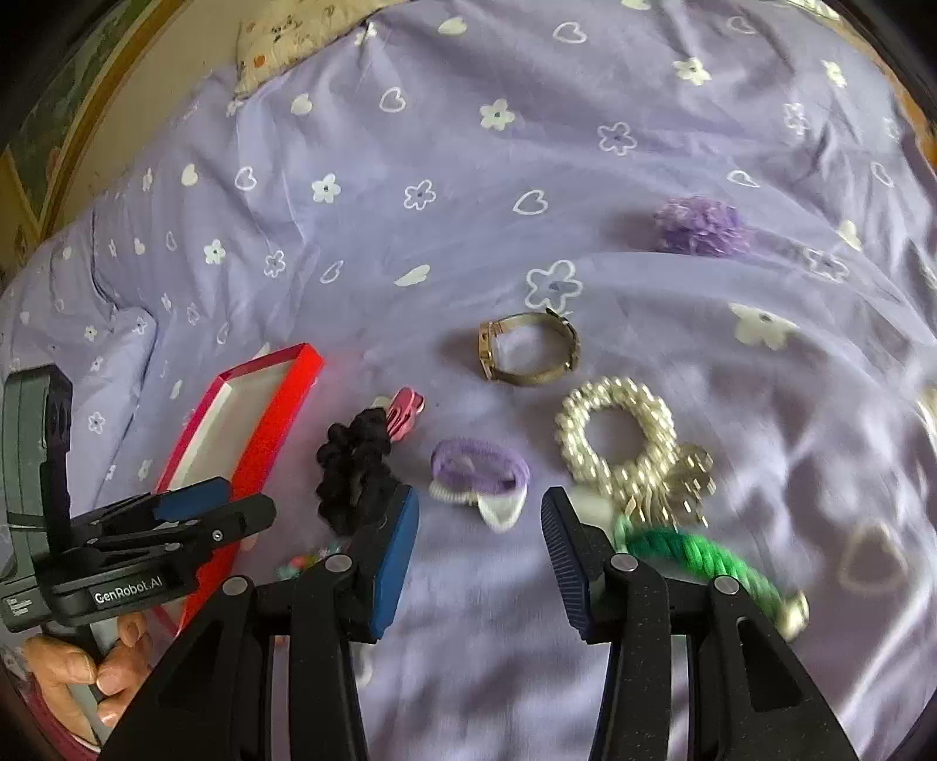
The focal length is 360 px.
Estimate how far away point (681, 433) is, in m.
0.148
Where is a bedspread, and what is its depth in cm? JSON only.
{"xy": [467, 162], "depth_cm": 36.0}
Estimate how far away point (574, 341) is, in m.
0.201
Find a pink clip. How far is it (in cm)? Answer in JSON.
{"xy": [404, 408], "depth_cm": 21.6}
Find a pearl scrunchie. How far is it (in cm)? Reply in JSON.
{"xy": [662, 484], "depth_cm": 13.8}
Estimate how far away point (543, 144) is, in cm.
33.1
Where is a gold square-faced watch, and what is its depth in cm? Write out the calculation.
Location: (548, 318)
Opposite edges: (480, 359), (578, 338)
Size in pixels = √((578 − 480)² + (359 − 338)²) = 100 px
True size ≈ 5.9 cm
Depth = focal length × true size / size in pixels = 360 × 5.9 / 100 = 21.2 cm
